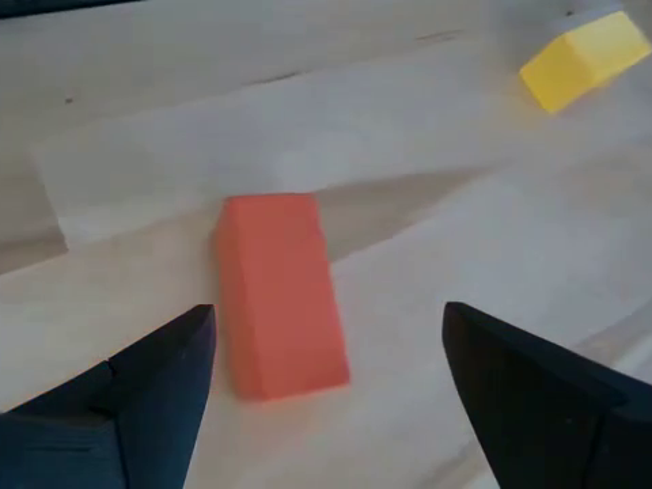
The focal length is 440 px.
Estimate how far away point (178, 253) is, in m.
0.156
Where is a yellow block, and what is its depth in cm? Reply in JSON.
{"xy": [583, 59], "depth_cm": 22.3}
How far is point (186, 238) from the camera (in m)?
0.159
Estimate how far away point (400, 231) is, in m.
0.188
